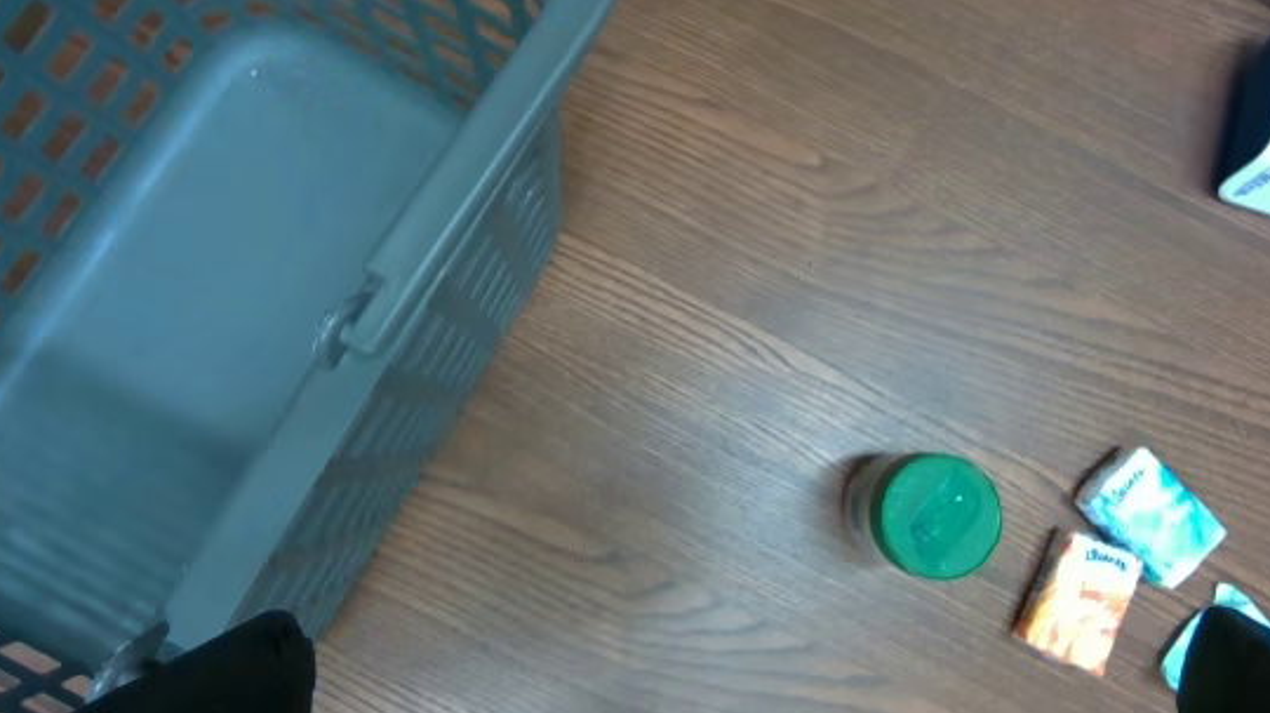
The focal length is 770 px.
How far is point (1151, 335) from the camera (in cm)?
50.5
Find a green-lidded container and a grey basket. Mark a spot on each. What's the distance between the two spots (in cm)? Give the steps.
Green-lidded container: at (920, 497), depth ≈ 39.5 cm
Grey basket: at (262, 125), depth ≈ 47.0 cm
Gap across the image ≈ 44.6 cm
Depth gap = 47.0 - 39.5 = 7.5 cm
Straight-line distance = sqrt(gap across the image^2 + depth gap^2) = sqrt(44.6^2 + 7.5^2) = 45.2 cm
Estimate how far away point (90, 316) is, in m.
0.449
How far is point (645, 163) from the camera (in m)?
0.489
